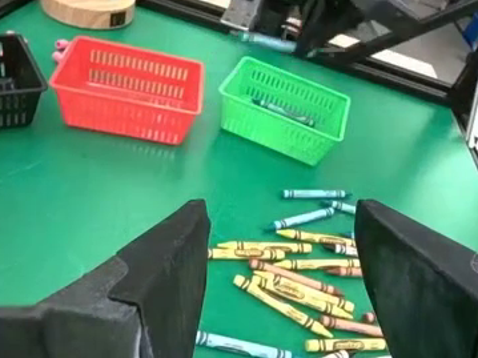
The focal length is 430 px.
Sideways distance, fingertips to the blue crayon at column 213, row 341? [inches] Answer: 1.2 inches to the left
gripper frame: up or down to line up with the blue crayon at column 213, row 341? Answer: down
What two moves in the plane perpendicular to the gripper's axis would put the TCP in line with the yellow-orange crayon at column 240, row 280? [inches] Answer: 0.5 inches to the left, 7.0 inches down
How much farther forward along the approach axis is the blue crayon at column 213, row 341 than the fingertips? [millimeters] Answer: 154 millimeters
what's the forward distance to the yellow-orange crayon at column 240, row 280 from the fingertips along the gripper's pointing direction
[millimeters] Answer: 211 millimeters
